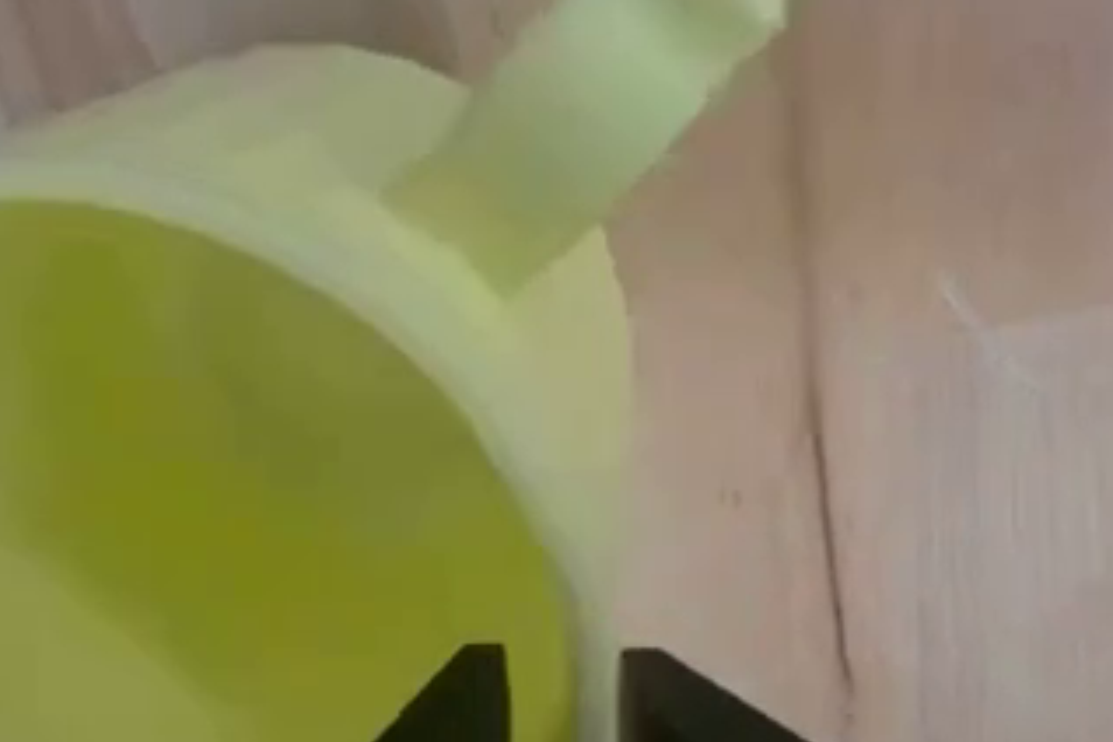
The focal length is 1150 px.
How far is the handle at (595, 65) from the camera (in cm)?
8.4
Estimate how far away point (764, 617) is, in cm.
19.1
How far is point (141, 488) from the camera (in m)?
0.155
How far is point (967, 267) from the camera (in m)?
0.158
